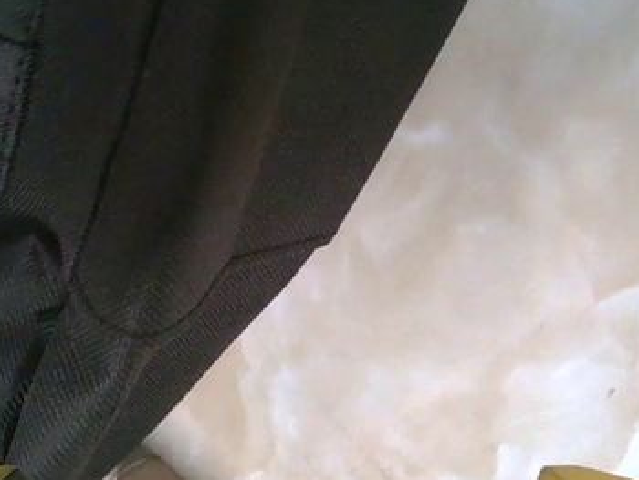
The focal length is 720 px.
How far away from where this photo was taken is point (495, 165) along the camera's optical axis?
0.549 feet

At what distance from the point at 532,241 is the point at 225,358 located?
9.9 cm

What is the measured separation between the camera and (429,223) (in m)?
0.178

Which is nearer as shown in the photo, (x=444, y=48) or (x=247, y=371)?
(x=444, y=48)

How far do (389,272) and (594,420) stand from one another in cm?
5.8

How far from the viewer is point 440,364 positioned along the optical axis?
184 millimetres

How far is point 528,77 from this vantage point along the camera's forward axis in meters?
0.160

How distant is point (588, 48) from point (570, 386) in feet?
0.248

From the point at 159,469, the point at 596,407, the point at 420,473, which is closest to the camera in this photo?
the point at 596,407

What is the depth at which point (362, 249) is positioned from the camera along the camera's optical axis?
188 millimetres

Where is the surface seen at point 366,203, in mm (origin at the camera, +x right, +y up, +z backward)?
(12, 9, -185)

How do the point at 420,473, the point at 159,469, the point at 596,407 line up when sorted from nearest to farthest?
the point at 596,407, the point at 420,473, the point at 159,469

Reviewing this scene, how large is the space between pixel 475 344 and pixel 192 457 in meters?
0.106

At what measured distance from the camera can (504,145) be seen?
166 millimetres

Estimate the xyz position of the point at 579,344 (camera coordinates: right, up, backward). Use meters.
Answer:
(0.059, -0.024, -0.166)

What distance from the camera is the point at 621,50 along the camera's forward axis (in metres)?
0.150

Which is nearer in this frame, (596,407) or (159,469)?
(596,407)

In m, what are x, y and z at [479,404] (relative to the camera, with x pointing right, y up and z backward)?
(0.039, -0.041, -0.181)

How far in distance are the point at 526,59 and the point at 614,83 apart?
0.019 m

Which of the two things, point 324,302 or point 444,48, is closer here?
point 444,48

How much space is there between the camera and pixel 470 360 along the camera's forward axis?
7.07 inches

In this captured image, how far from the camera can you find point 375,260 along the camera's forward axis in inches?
7.37

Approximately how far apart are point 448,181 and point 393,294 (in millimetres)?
33
